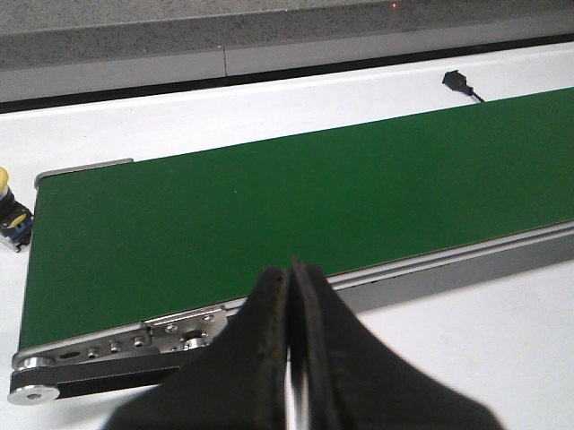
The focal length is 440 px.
Query: Tell me if the spot at (90, 116) is beyond 26 centimetres from the camera. Return a boolean.
Result: true
Query: Of the two, the spot at (397, 296) and the spot at (288, 263), which one is farther back?
Result: spot at (397, 296)
Query: What is the distance between the camera and the spot at (103, 412)? (Unit: cm) Just the number.
Result: 31.4
Query: Find the distance between the spot at (288, 263) and the spot at (90, 116). (Unit: cm) Just the number.
Result: 34.0
